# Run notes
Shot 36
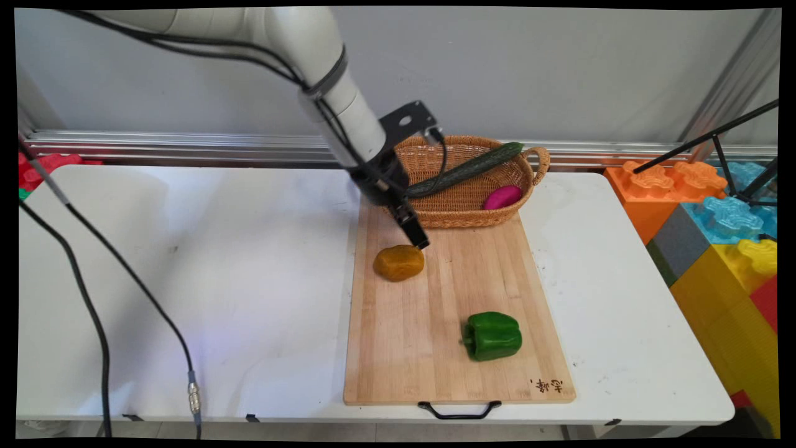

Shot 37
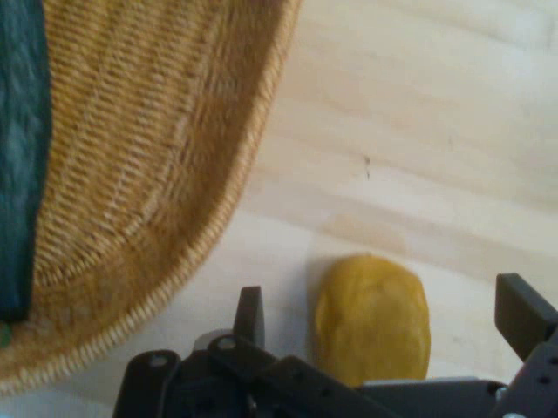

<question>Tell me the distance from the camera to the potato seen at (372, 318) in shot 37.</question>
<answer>243 millimeters.</answer>
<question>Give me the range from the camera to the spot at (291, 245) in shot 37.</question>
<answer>288 millimeters.</answer>
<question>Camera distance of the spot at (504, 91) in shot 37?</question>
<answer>309 millimeters.</answer>
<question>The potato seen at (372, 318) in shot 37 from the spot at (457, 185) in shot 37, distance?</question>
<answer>102 millimeters.</answer>
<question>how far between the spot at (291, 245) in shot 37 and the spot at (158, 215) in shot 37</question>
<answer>73 millimeters.</answer>
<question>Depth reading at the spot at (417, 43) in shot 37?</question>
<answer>311 millimeters.</answer>
